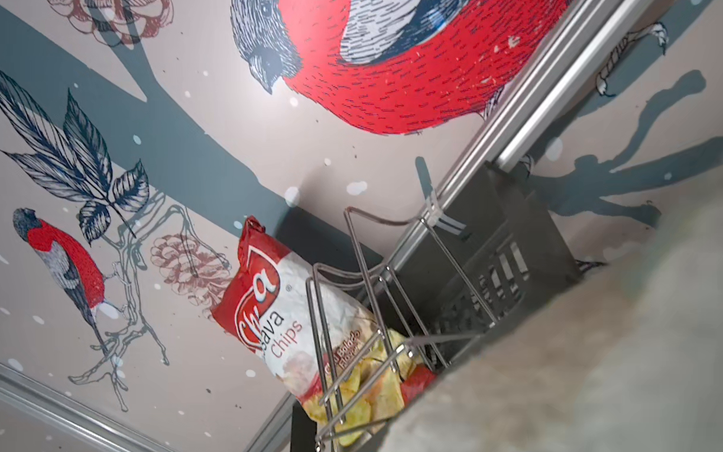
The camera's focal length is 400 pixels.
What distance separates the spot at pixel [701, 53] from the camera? 11.8 inches
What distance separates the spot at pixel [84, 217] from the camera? 21.6 inches
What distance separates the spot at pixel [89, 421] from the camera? 29.8 inches
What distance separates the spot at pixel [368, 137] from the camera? 15.8 inches
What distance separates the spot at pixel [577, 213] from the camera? 15.1 inches
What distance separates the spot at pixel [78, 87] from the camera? 18.0 inches
